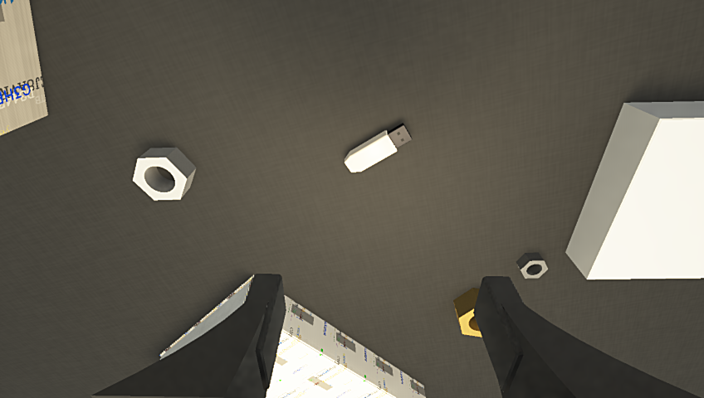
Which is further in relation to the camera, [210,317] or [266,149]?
[210,317]

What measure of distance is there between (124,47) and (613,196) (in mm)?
323

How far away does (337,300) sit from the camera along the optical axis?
0.320 metres

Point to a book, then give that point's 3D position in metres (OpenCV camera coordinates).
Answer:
(315,357), at (-0.033, 0.141, 0.307)

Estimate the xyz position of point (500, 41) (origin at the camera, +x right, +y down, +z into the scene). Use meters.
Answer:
(0.087, -0.093, 0.204)

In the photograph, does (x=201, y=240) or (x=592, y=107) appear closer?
(x=592, y=107)

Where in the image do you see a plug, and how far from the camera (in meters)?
[377, 148], 0.230 meters

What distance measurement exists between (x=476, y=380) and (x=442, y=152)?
284 mm

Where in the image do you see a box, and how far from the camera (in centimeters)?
[646,197], 22.2 centimeters

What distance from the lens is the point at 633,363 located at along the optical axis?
1.206 ft

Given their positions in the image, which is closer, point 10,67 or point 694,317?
point 10,67

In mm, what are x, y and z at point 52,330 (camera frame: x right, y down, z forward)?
(-296, 130, 344)

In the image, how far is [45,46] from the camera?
207mm

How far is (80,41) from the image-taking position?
0.674ft

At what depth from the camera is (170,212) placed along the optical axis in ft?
0.883

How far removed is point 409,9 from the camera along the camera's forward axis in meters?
0.196

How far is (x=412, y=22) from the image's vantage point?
0.199 metres

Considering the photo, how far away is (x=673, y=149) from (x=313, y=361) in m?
0.302

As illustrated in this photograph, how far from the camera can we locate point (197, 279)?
0.306m

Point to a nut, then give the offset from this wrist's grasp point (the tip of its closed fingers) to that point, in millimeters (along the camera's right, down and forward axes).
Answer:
(159,182), offset (-146, -45, 125)

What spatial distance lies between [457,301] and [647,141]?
7.25 inches
